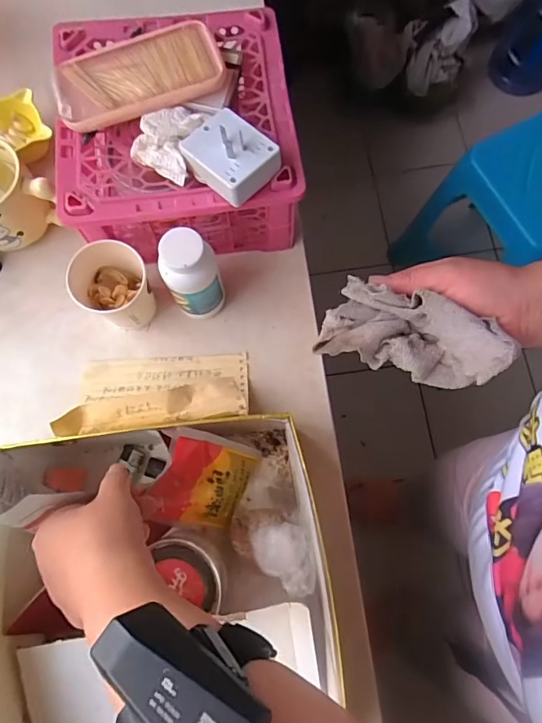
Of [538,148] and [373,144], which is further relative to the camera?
[373,144]

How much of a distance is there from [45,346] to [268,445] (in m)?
0.266

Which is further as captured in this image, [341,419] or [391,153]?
[391,153]

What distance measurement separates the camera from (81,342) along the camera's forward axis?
490 millimetres

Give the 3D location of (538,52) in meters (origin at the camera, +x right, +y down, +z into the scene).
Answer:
(0.771, -0.891, 1.308)

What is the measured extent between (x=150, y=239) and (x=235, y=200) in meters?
0.127

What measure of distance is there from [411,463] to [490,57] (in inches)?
45.97

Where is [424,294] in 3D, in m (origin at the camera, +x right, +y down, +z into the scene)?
(0.108, -0.047, 0.320)

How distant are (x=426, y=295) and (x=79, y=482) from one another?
0.352m

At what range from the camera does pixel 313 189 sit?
138.6 centimetres

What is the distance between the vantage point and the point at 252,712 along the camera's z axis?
0.563ft

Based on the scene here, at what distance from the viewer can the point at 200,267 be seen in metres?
0.399

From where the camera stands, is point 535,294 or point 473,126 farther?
point 473,126

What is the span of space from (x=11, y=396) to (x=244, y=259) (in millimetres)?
288

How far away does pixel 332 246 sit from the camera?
4.955 feet

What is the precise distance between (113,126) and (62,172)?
0.210 feet

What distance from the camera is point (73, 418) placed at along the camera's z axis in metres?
0.397

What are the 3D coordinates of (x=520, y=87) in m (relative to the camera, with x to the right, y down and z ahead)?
(0.774, -0.850, 1.407)

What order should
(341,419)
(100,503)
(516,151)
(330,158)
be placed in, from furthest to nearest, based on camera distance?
1. (330,158)
2. (341,419)
3. (516,151)
4. (100,503)

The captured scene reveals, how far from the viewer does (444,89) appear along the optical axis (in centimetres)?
130.4

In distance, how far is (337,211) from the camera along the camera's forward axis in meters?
1.445

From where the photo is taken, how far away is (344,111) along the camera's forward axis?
125.3cm

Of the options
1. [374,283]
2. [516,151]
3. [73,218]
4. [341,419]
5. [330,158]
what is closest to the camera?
[374,283]
